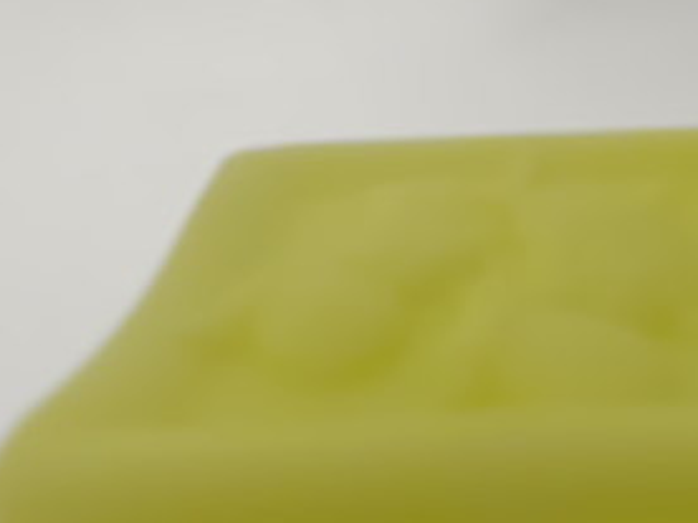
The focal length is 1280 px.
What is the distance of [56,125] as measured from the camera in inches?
12.47

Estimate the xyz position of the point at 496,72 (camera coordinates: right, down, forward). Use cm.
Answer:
(3.4, -4.4, 29.4)

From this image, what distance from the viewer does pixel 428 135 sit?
0.303 m

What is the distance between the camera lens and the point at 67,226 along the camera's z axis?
0.327 meters

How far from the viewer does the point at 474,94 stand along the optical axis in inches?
11.71

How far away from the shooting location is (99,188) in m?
0.321

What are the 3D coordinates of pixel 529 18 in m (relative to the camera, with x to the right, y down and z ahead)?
(0.041, -0.055, 0.288)

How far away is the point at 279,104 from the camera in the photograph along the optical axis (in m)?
0.306

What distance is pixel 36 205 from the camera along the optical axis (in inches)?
12.82

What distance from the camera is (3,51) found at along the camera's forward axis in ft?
1.022

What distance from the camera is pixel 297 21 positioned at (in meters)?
0.297

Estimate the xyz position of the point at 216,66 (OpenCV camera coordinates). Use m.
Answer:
(-0.031, -0.046, 0.305)
